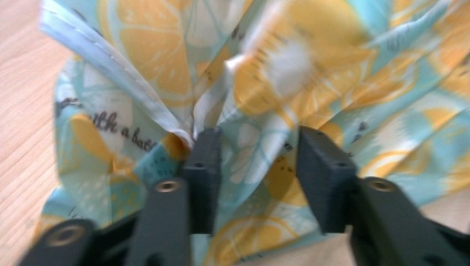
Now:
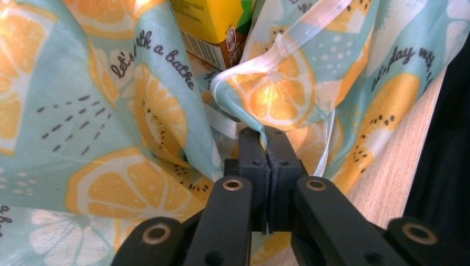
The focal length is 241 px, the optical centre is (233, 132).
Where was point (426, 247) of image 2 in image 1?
on the gripper
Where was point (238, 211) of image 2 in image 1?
on the gripper
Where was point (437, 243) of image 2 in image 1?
on the gripper
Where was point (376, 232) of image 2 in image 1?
on the gripper
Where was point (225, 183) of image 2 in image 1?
on the gripper
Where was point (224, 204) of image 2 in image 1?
on the gripper
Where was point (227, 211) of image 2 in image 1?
on the gripper
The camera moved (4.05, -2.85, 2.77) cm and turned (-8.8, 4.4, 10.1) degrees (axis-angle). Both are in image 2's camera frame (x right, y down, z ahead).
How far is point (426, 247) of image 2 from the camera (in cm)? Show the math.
Same point in image 1: it moves with the camera, so can't triangulate
Depth by eye ≈ 5.3 cm
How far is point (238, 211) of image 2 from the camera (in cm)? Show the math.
Same point in image 1: it moves with the camera, so can't triangulate
Depth by eye ≈ 6.2 cm
